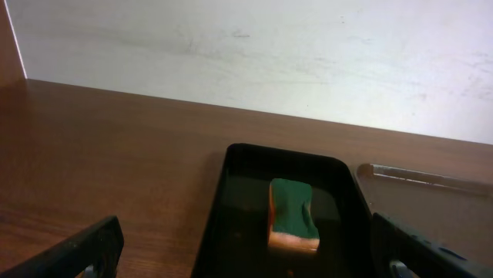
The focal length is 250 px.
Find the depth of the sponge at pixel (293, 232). 0.281 meters
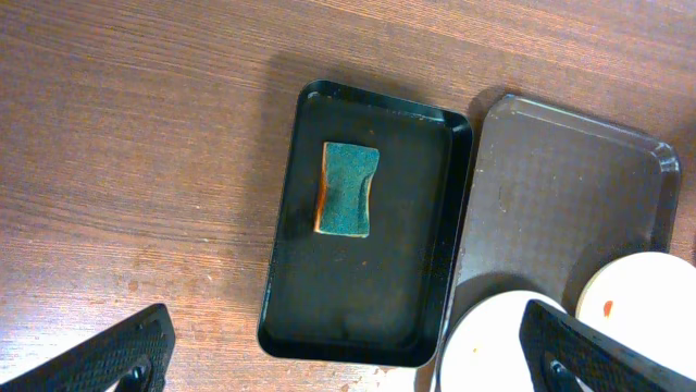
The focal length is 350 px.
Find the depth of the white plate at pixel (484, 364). 0.428 meters
